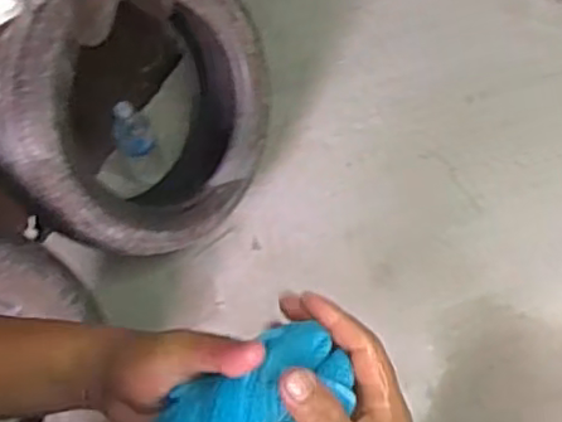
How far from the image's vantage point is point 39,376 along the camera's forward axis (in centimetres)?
49.4

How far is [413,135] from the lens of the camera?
177.5 centimetres

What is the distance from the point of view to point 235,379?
0.431m

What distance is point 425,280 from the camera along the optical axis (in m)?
1.627

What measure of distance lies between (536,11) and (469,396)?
103.0 cm

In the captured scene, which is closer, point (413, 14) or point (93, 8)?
point (93, 8)

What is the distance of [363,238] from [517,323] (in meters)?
0.371

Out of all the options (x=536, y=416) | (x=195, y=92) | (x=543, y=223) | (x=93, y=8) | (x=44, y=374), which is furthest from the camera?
(x=195, y=92)

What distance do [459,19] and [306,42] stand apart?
0.404 m

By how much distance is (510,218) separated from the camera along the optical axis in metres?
1.675

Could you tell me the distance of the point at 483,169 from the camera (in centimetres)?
173.9

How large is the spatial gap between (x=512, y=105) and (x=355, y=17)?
0.456m

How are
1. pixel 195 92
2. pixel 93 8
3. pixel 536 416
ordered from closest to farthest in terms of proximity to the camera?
pixel 93 8 → pixel 536 416 → pixel 195 92

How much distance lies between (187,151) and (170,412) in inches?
53.15

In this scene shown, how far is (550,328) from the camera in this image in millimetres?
1546

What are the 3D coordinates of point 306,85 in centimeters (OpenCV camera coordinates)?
(6.3, -30.8, 185.0)

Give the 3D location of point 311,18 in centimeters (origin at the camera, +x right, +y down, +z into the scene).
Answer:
(7.9, -49.7, 193.9)

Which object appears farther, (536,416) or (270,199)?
(270,199)

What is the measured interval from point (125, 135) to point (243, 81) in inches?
11.15

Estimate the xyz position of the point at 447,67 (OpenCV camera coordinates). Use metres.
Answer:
(0.417, -0.358, 1.878)

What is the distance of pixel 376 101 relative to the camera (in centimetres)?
182.2

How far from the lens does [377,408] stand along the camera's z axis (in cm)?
43.1
